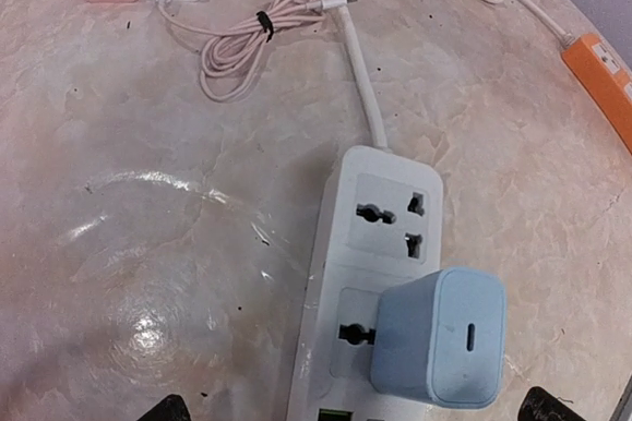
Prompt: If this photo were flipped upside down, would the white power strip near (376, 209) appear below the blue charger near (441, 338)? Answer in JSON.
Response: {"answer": "yes"}

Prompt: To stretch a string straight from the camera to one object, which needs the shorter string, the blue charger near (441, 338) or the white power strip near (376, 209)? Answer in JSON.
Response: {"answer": "the blue charger"}

